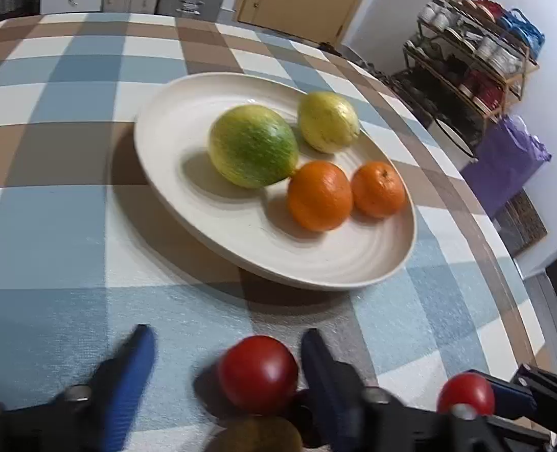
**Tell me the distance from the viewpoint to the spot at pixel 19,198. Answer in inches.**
~5.0 in.

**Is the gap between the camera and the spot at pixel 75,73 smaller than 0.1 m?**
No.

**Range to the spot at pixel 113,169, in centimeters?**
~16.5 cm.

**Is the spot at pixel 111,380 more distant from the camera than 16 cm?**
No.

